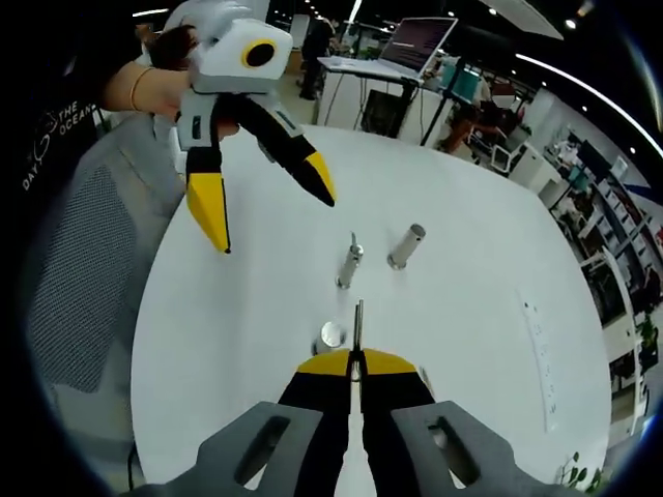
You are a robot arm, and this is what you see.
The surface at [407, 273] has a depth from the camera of 0.277 m.
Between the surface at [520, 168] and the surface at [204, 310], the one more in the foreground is the surface at [204, 310].
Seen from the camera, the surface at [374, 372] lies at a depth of 0.083 m.
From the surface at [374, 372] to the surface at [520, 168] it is 3.789 m.
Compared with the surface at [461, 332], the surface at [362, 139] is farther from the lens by 0.241 m.
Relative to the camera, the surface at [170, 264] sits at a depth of 0.208 m.
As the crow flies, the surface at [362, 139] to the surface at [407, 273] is 0.368 m.
